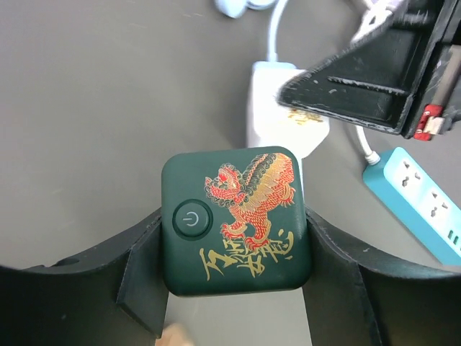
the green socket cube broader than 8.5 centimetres No
